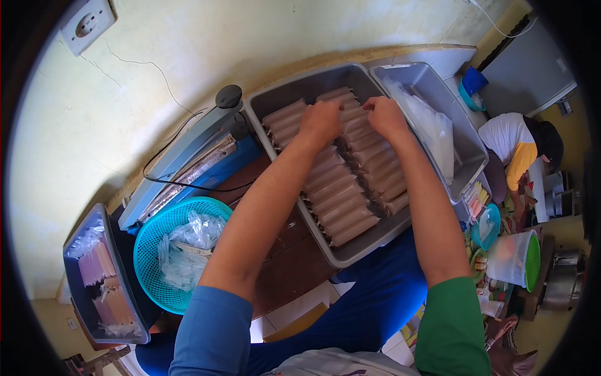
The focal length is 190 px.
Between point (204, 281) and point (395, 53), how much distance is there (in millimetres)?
855

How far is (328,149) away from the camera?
1.319 ft

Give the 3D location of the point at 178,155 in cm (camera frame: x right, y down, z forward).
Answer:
(-21.8, -6.9, 28.0)

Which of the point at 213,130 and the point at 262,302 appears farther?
the point at 262,302

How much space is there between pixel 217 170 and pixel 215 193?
0.070 m

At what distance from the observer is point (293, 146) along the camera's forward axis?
11.93 inches

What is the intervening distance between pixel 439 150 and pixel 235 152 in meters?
0.547

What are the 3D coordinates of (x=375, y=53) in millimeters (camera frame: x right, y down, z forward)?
(251, -493, 499)

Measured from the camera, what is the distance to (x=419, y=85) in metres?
0.500

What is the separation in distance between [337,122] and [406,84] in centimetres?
42.9

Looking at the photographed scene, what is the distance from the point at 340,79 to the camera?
0.420 meters

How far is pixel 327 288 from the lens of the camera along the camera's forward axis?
2.237 ft

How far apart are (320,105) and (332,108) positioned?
0.024 m

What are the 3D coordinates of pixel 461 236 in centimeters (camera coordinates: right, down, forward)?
(23.5, 6.2, 20.8)

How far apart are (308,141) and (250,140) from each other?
0.493ft

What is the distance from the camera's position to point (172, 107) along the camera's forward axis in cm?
31.8

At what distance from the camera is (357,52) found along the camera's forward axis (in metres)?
0.479

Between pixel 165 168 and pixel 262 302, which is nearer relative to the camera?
pixel 165 168

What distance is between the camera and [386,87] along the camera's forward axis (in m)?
0.365

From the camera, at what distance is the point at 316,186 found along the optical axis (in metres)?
0.384
